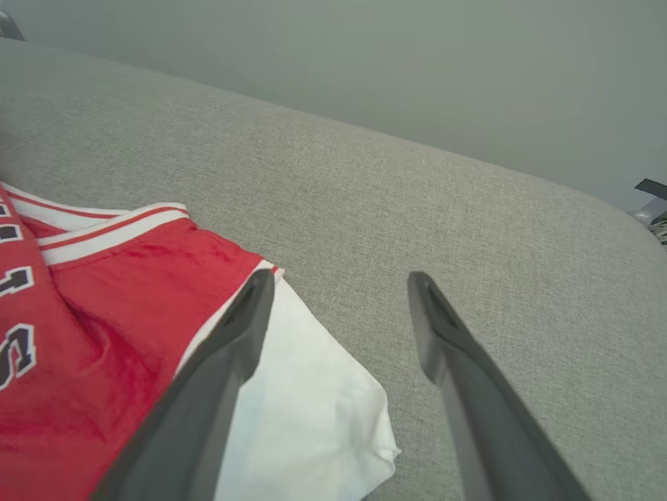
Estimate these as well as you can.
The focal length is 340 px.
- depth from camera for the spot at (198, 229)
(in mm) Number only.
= 223
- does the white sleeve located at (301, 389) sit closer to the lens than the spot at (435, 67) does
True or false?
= true
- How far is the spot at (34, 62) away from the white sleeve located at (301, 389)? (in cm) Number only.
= 41.9
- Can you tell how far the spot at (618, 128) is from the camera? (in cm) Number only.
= 42.0
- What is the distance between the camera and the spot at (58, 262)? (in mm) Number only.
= 192
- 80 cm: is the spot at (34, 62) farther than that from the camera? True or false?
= false
